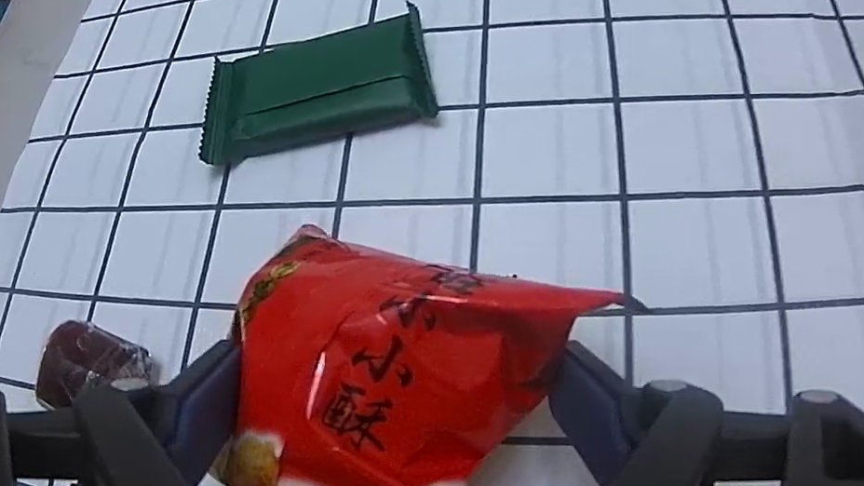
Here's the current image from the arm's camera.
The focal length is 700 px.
| distance from camera to the green packet | 0.25 meters |
| distance from camera to the red snack bag at (382, 371) | 0.12 meters |
| 3D dist the green packet at (367, 76) to the red snack bag at (382, 371) | 0.15 meters |
